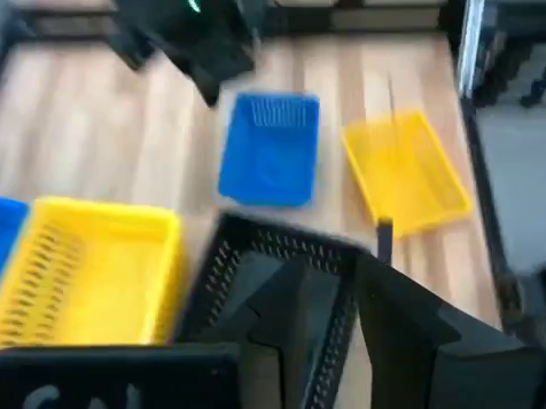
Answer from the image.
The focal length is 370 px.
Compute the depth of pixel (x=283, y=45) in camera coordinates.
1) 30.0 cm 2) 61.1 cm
2) 61.1 cm
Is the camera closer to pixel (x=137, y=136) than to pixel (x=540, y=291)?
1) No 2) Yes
1) No
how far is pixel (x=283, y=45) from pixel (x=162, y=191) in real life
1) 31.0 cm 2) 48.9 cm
1) 31.0 cm
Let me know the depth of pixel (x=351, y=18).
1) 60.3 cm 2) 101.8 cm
1) 60.3 cm
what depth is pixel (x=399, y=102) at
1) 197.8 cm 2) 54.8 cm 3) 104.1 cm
2) 54.8 cm
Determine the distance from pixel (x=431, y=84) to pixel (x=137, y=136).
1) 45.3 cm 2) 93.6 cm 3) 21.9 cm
1) 45.3 cm
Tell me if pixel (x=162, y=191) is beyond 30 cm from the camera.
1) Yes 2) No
1) Yes
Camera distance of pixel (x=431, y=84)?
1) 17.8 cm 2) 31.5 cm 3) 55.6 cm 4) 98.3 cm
3) 55.6 cm
